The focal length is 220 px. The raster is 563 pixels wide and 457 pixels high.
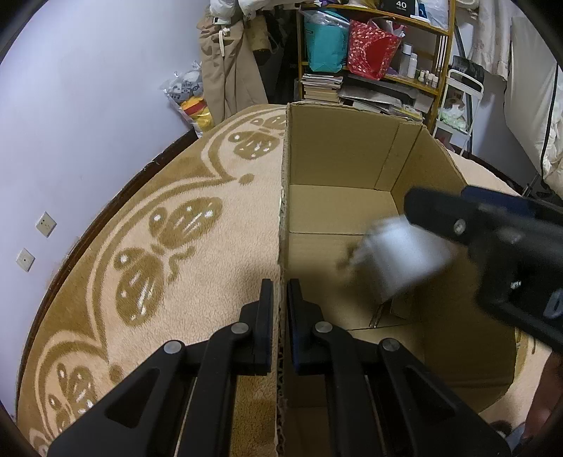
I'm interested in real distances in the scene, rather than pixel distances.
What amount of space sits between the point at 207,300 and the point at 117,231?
0.632 ft

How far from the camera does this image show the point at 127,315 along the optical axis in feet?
0.624

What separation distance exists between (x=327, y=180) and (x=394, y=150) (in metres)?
0.086

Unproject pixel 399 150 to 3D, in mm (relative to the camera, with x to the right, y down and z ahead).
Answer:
(130, -84, 196)

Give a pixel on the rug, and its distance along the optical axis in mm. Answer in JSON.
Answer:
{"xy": [169, 197], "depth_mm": 294}

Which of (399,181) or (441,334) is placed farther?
(399,181)

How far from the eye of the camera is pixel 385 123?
0.173 m

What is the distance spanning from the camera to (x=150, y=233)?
25.5 centimetres

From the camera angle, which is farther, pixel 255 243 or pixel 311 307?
pixel 255 243

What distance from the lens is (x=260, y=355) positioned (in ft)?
0.220

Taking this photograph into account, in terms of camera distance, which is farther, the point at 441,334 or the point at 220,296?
the point at 220,296

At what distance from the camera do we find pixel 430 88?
0.639 m

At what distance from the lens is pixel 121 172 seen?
2.700ft

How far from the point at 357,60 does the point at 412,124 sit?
0.761 m

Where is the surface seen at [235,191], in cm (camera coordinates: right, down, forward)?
(-5.7, -5.2, 28.8)

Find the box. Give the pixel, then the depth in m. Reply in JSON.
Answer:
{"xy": [338, 155], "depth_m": 0.212}

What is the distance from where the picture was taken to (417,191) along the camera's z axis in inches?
3.30

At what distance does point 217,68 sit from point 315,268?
3.265ft

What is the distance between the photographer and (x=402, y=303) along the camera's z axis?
6.79 inches
